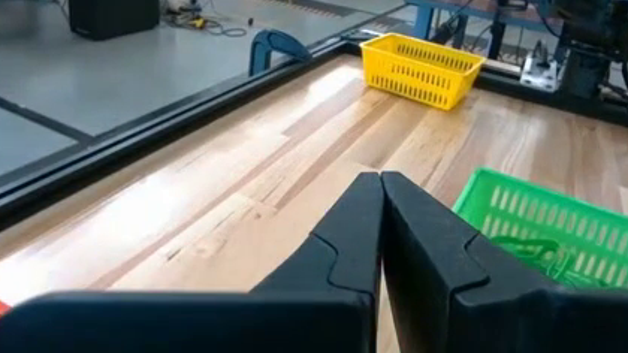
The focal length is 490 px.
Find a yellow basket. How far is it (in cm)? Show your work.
Position in the image: (417, 69)
Opposite edges: (363, 55), (469, 84)
Apparent size = √((469 - 363)² + (84 - 55)²) = 110 px
Actual size ≈ 14.6 cm
Depth = focal length × actual size / apparent size = 490 × 14.6 / 110 = 65.0 cm
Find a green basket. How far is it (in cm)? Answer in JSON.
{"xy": [594, 249], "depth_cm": 34.1}
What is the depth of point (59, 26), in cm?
353.9
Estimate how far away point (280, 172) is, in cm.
44.1
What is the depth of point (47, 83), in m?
2.646
